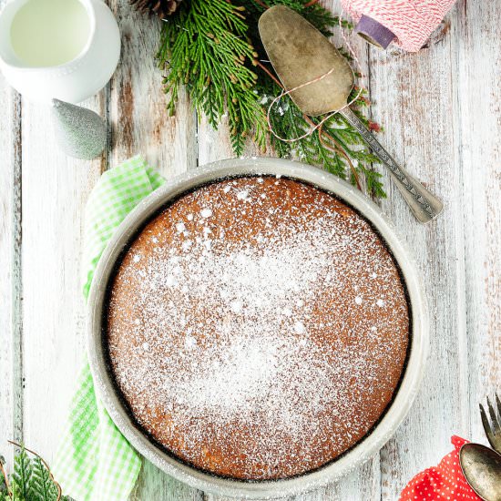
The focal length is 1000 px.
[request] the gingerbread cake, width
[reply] 240 mm.
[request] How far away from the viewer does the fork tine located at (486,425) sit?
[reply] 838 mm.
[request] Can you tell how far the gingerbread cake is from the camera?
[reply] 794 mm.
